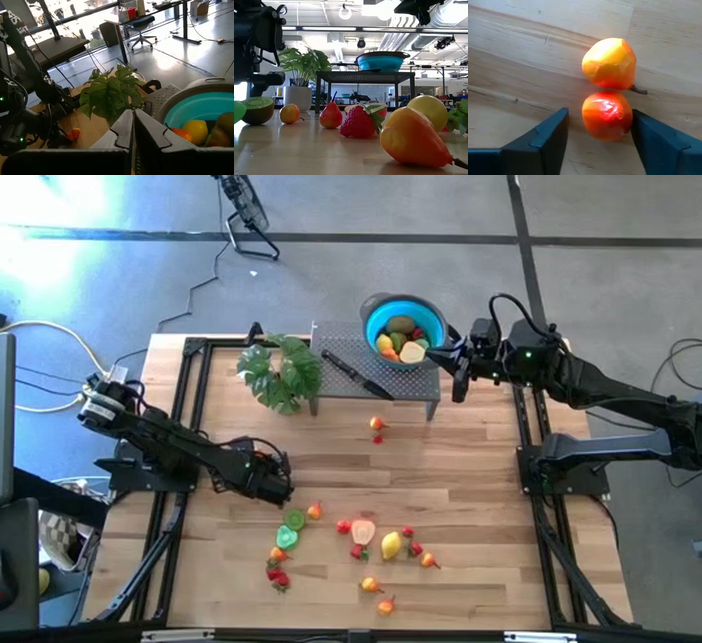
(1) Which has the larger distance to the camera, the small red-orange fruit near (607, 115) or the stem near (638, 90)?
Solution: the stem
(2) Distance of the spot at (520, 58) from the lens?
Solution: roughly 0.100 meters
(3) Find the distance between the spot at (495, 89) and the camera.
Solution: roughly 0.098 meters
